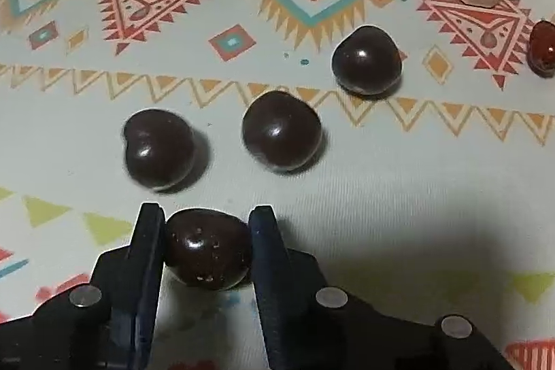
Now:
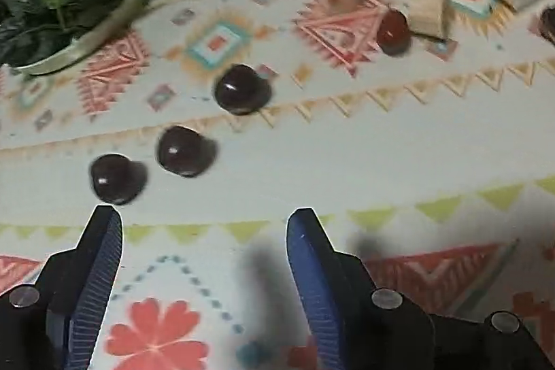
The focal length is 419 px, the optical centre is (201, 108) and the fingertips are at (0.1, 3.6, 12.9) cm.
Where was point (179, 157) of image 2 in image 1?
[280, 140]
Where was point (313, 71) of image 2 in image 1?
[452, 65]
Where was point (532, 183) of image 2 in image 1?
out of view
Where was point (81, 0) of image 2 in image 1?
out of view
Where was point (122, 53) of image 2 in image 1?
out of view
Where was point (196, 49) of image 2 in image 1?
out of view
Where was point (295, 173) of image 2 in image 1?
[439, 201]
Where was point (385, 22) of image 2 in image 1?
[539, 33]
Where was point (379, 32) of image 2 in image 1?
[532, 43]
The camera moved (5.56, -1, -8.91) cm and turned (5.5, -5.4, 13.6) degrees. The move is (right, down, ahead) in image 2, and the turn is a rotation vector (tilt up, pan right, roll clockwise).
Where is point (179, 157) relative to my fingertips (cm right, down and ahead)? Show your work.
Same point in image 1: (280, 140)
Lens distortion: small
Corrected for the turn = (280, 140) rotated by (-5.5, 5.4, -13.6) degrees = (333, 157)
Shift in x = 333 - 179 = 154 px
Pixels from centre = 333 - 201 = 132 px
Depth = (focal length × move right - pixels from centre × move ahead) / shift = (419 × 5.56 - 132 × (-8.91)) / 154 = (2329.64 - (-1176.12)) / 154 = 3505.76 / 154 = 22.8 cm
Right of the camera = (x - centre x) × depth / focal length = (179 - 201) × 22.8 / 419 = -1.2 cm
Down from the camera = (y - centre y) × depth / focal length = (157 - 108) × 22.8 / 419 = 2.7 cm
Offset = (right, down, depth) - fingertips = (-1.2, 2.7, 22.8) - (0.1, 3.6, 12.9) = (-1.3, -0.9, 9.9) cm
Would closing now pinch that exact spot? no
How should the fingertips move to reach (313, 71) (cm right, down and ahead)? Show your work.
Same point in image 1: (452, 65)
Lens distortion: too large to triangulate
Estimated depth ≈ 24.4 cm
Right of the camera ≈ 6.7 cm
Down from the camera ≈ -2.3 cm
Offset = (right, down, depth) - fingertips = (6.7, -2.3, 24.4) - (0.1, 3.6, 12.9) = (6.6, -5.9, 11.5) cm
Would closing now pinch that exact spot? no
